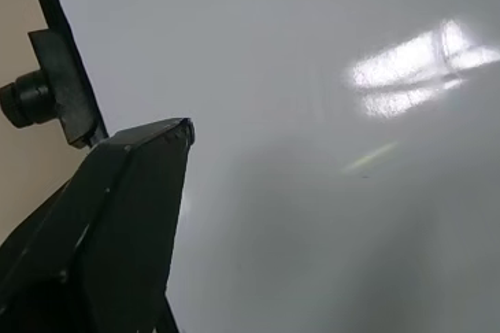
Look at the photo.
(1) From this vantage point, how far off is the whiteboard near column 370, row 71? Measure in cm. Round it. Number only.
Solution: 16
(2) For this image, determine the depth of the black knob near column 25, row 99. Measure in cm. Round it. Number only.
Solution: 14
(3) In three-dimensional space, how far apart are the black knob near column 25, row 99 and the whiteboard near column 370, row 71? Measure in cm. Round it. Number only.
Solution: 9
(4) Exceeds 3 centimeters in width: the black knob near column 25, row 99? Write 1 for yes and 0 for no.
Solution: 0
